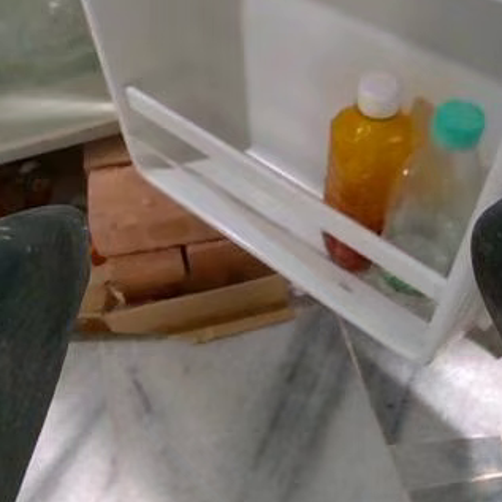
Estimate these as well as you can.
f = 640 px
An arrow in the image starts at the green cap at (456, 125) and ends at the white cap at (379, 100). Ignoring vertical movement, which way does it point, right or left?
left
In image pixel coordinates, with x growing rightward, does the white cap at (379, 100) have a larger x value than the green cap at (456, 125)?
no
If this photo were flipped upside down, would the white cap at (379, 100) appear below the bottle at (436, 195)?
yes
